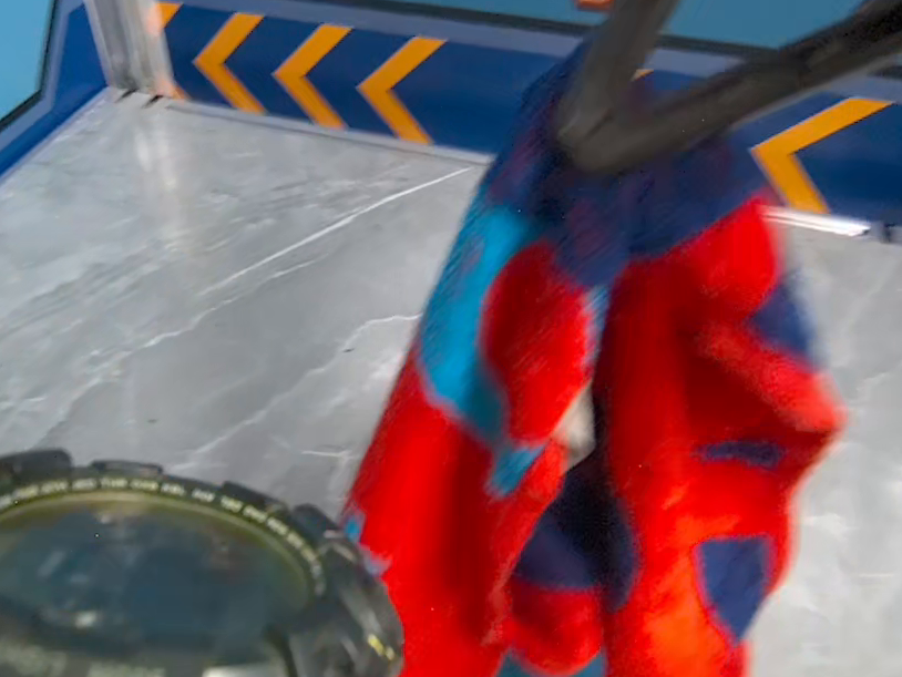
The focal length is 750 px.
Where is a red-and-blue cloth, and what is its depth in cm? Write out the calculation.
Location: (616, 288)
Opposite edges: (401, 371), (790, 497)
Span in pixels = √((790 − 401)² + (497 − 371)²) = 409 px
Actual span ≈ 9.4 cm
Depth = focal length × actual span / span in pixels = 750 × 9.4 / 409 = 17.2 cm
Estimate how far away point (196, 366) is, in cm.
43.7
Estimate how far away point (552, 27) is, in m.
0.583
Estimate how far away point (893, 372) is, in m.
0.430
